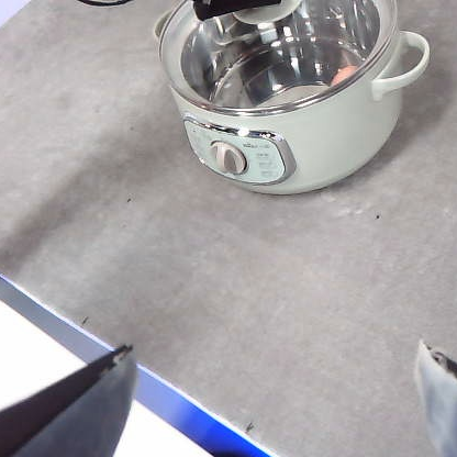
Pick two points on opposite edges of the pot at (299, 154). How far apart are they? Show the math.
Real size ~ 22.9 cm
Opposite edges: (174, 97), (402, 97)
Apparent size = 402 - 174 = 228 px
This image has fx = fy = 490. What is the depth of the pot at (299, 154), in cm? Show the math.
Distance = focal length * real size / apparent size = 490 * 22.9 / 228 = 49.2 cm
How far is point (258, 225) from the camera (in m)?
0.543
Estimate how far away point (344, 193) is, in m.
0.540
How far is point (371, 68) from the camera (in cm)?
44.4
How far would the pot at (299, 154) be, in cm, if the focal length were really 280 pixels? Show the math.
Distance = focal length * real size / apparent size = 280 * 22.9 / 228 = 28.1 cm
